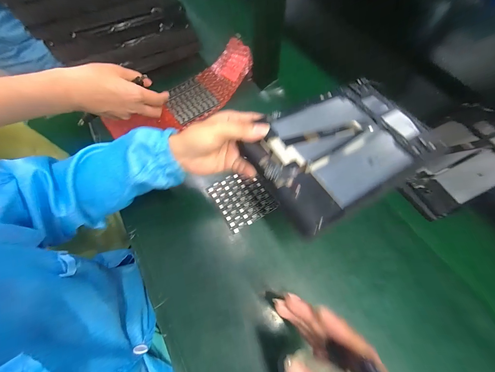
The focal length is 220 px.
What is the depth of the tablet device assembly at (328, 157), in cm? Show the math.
Edges: (270, 193), (406, 110)
True size ≈ 20.1 cm
Size in the image = sqrt((406 - 270)^2 + (193 - 110)^2) = 159 px
Distance = focal length * true size / size in the image = 220 * 20.1 / 159 = 27.8 cm
